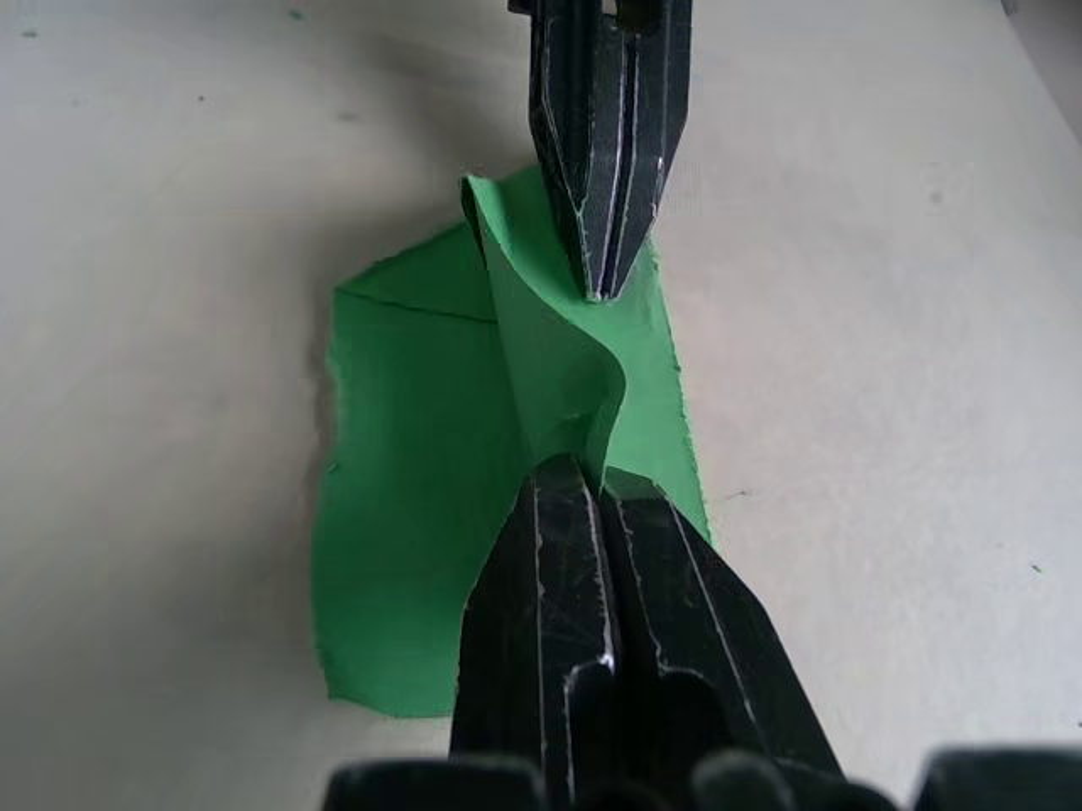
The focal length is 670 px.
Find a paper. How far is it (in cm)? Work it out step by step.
Pixel: (475, 367)
Edge pixels: (326, 471), (681, 405)
Span in pixels = √((681 − 326)² + (471 − 405)²) = 361 px
Physical span ≈ 7.4 cm
Distance from the camera = focal length × physical span / span in pixels = 670 × 7.4 / 361 = 13.7 cm
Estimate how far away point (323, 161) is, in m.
0.146
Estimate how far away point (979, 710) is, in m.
0.127
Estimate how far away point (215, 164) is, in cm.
13.6
